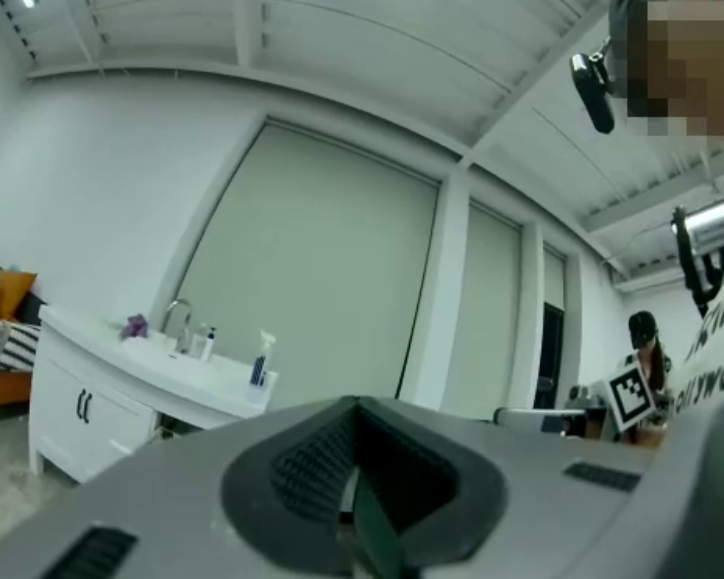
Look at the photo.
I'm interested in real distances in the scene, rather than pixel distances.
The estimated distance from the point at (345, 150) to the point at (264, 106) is 0.72 metres.
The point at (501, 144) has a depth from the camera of 1.58 metres.
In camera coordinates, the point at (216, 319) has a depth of 1.24 metres.
